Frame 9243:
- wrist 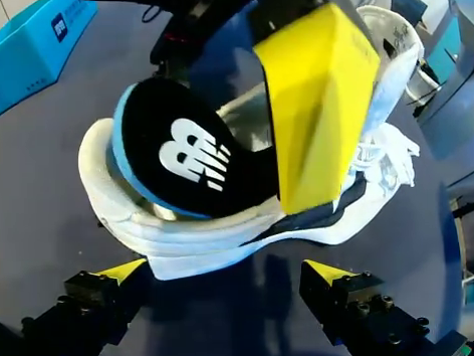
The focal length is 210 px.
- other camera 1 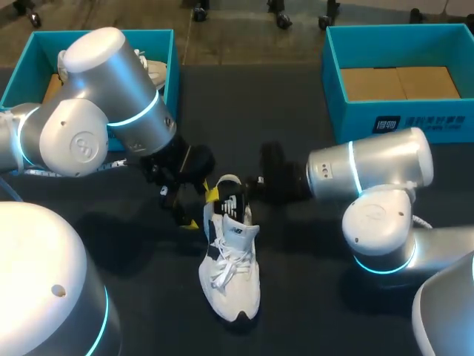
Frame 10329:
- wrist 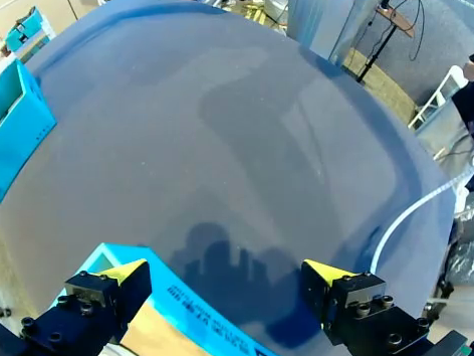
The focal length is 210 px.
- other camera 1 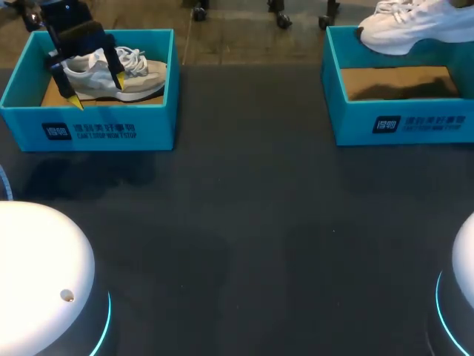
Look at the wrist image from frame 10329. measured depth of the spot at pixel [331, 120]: 17 inches.
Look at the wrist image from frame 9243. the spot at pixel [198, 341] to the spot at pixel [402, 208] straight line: 11 inches.
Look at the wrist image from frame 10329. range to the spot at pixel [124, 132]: 15 inches.
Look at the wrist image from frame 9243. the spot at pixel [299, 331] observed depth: 6 inches.
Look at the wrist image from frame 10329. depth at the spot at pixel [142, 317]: 11 inches.
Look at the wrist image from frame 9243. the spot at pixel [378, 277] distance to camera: 7 inches.
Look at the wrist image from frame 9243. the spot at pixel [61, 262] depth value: 6 inches.
